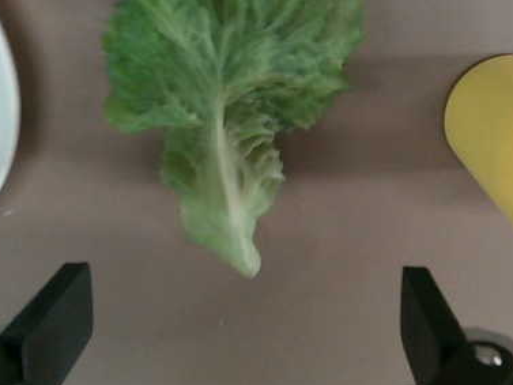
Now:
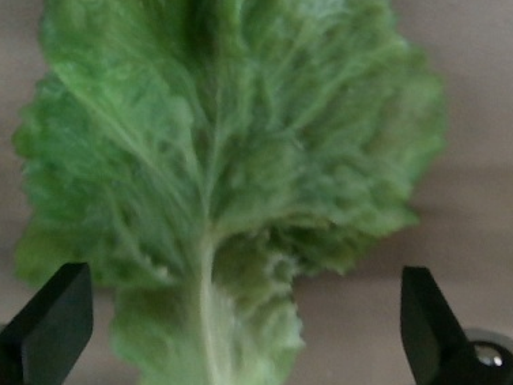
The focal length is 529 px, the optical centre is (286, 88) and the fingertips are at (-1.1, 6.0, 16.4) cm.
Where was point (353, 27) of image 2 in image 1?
out of view
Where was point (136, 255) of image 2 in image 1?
[177, 106]
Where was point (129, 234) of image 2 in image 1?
[173, 95]
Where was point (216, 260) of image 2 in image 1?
[225, 112]
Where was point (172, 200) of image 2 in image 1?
[198, 72]
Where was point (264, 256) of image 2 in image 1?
[256, 115]
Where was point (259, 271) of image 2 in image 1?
[253, 122]
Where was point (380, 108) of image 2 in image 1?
[325, 15]
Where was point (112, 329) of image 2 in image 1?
[161, 164]
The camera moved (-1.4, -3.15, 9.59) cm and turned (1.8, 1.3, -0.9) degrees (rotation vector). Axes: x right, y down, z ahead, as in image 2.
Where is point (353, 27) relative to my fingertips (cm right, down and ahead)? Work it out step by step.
In image 1: out of view, so can't triangulate
Depth by eye ~ 14.4 cm
Right of the camera = (x - centre x) * depth / focal length = (353 - 286) * 14.4 / 529 = 1.8 cm
Down from the camera = (y - centre y) * depth / focal length = (27 - 88) * 14.4 / 529 = -1.7 cm
From the fingertips = (right, down, depth) - fingertips = (1.8, -1.7, 14.4) - (-1.1, 6.0, 16.4) = (2.9, -7.7, -2.0) cm
If I closed now, would that point be between the fingertips? no
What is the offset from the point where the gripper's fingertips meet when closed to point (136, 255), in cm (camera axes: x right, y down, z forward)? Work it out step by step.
In image 1: (177, 106)
Lens distortion: small
Corrected for the turn = (177, 106) rotated by (-1.8, -1.3, 0.9) degrees = (164, 121)
Shift in y = 121 - 255 = -134 px
Pixels from centre = 121 - 88 = 33 px
Depth = (focal length * move down - pixels from centre * move ahead) / shift = (529 * (-3.15) - 33 * 9.59) / (-134) = (-1666.35 - 316.47) / (-134) = -1982.82 / (-134) = 14.8 cm
Right of the camera = (x - centre x) * depth / focal length = (136 - 286) * 14.8 / 529 = -4.2 cm
Down from the camera = (y - centre y) * depth / focal length = (255 - 88) * 14.8 / 529 = 4.7 cm
From the fingertips = (right, down, depth) - fingertips = (-4.2, 4.7, 14.8) - (-1.1, 6.0, 16.4) = (-3.1, -1.3, -1.6) cm
If I closed now, would that point be between the fingertips? maybe
